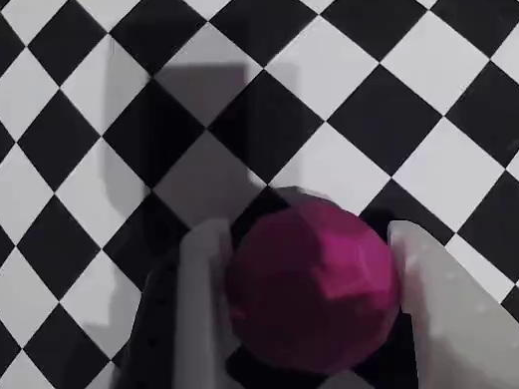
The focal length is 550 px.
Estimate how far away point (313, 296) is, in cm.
9.4
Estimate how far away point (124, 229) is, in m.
0.122
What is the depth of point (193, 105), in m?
0.129
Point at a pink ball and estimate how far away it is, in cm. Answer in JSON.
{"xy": [313, 286], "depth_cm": 9.4}
